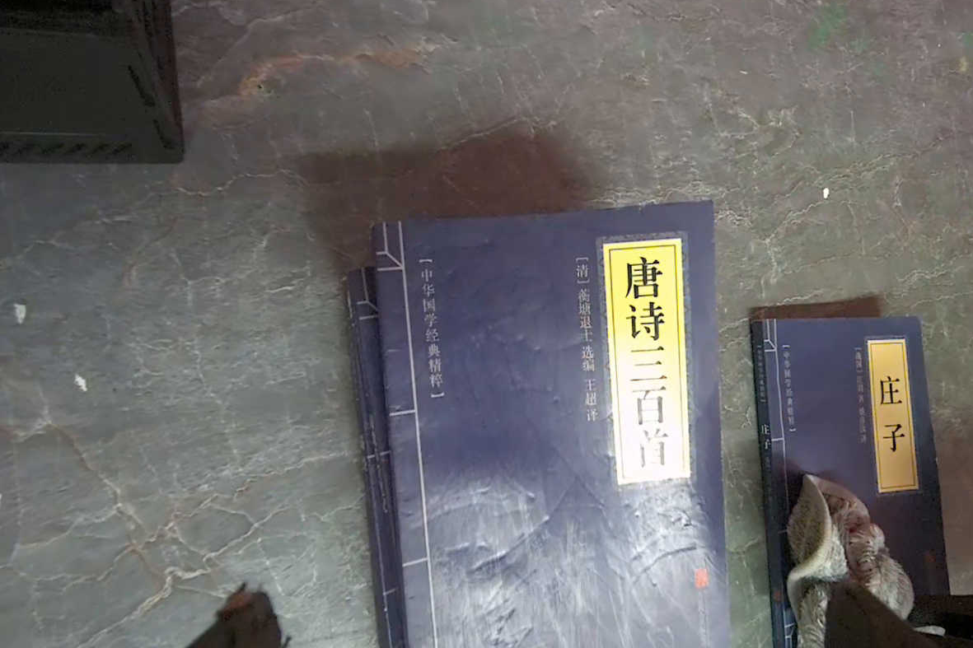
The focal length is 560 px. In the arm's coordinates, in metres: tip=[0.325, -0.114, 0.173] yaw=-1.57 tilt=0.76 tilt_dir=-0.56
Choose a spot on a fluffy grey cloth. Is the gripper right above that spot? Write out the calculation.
Fluffy grey cloth: at (837, 543)
Where the gripper would land: (409, 502)
Error right in the image ≈ 0.229 m
Error up in the image ≈ -0.040 m
Image right, in the arm's axes = (cos(yaw), sin(yaw)) = (cos(-1.57), sin(-1.57)) = (0.001, -1.000)
Image up, in the arm's axes = (-sin(yaw), cos(yaw)) = (1.000, 0.001)
Move = error right × image right + error up × image up = 0.229 × (0.001, -1.000) + (-0.040) × (1.000, 0.001) = (-0.040, -0.229) m
New position = tip + move = (0.325, -0.114) + (-0.040, -0.229) = (0.285, -0.343) m
Length of the move = √((-0.040)² + (-0.229)²) = 0.232 m
Lined up (within 0.02 m)? 0.232 ≥ 0.02, so no
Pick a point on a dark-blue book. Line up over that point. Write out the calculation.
Dark-blue book: at (546, 320)
Where the gripper would land: (409, 502)
Error right in the image ≈ 0.048 m
Error up in the image ≈ 0.061 m
Image right, in the arm's axes = (cos(yaw), sin(yaw)) = (cos(-1.57), sin(-1.57)) = (0.001, -1.000)
Image up, in the arm's axes = (-sin(yaw), cos(yaw)) = (1.000, 0.001)
Move = error right × image right + error up × image up = 0.048 × (0.001, -1.000) + 0.061 × (1.000, 0.001) = (0.061, -0.048) m
New position = tip + move = (0.325, -0.114) + (0.061, -0.048) = (0.386, -0.162) m
Length of the move = √(0.061² + (-0.048)²) = 0.078 m
Lined up before moving (within 0.02 m)? 0.078 ≥ 0.02, so no
